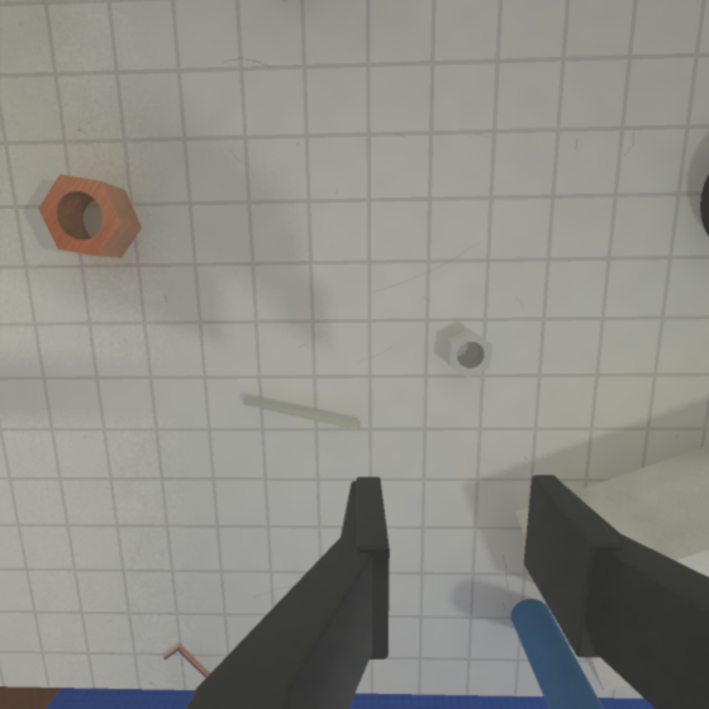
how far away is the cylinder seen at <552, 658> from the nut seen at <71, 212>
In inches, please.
12.1 inches
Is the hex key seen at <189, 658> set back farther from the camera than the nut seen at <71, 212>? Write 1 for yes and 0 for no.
1
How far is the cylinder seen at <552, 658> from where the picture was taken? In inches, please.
7.5 inches
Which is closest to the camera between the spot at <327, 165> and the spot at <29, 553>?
the spot at <327, 165>
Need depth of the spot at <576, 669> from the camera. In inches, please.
7.3 inches
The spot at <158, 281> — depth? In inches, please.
7.7 inches
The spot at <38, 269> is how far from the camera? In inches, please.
7.8 inches
